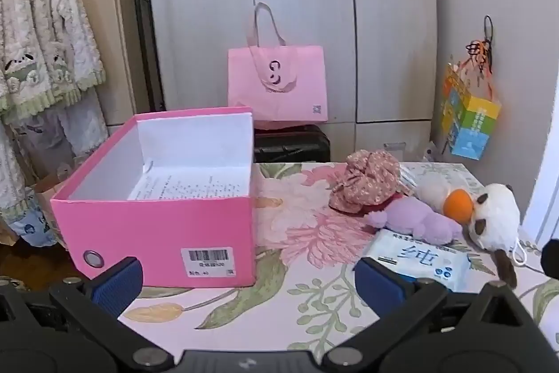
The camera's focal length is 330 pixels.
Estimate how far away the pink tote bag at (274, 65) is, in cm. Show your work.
Actual size ≈ 31.1 cm
Edge pixels: (228, 65), (324, 65)
Size in pixels = 324 − 228 = 96 px
Depth = focal length × actual size ÷ size in pixels = 330 × 31.1 ÷ 96 = 106.9 cm
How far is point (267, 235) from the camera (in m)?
0.41
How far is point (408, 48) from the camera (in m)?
1.06
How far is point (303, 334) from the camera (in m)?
0.28
